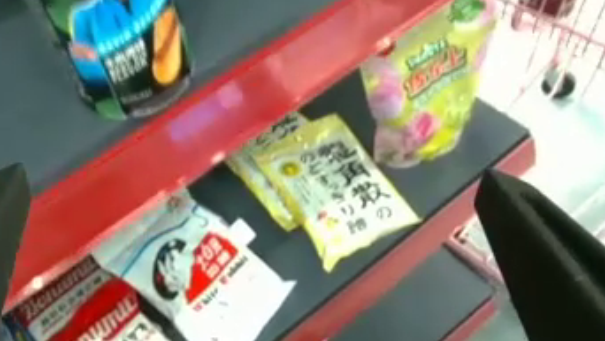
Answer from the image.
**Question:** Now determine: the shelf near (232, 96) or point (405, 216), which is farther from the camera?
a. the shelf near (232, 96)
b. point (405, 216)
**Answer:** b.

**Question:** So how far away from us is point (568, 108) in this picture?
a. 58.7 in
b. 34.5 in
c. 20.3 in
**Answer:** a.

**Question:** How much distance separates the camera from point (354, 251)?
a. 9.9 in
b. 16.4 in
c. 6.0 in
d. 27.2 in
**Answer:** d.

**Question:** Estimate how far from the lens point (437, 43) is.
a. 26.8 in
b. 17.9 in
**Answer:** a.

**Question:** Please report the distance between the lens and point (287, 59).
a. 23.3 in
b. 43.3 in
c. 80.6 in
d. 12.5 in
**Answer:** d.

**Question:** At what distance from the camera does point (207, 281) appear?
a. 17.0 in
b. 25.2 in
**Answer:** b.

**Question:** i need the depth for point (131, 237)
a. 38.2 in
b. 25.8 in
c. 56.4 in
d. 17.5 in
**Answer:** b.

**Question:** how far point (405, 216) from the shelf near (232, 96)
a. 8.8 in
b. 17.8 in
**Answer:** b.

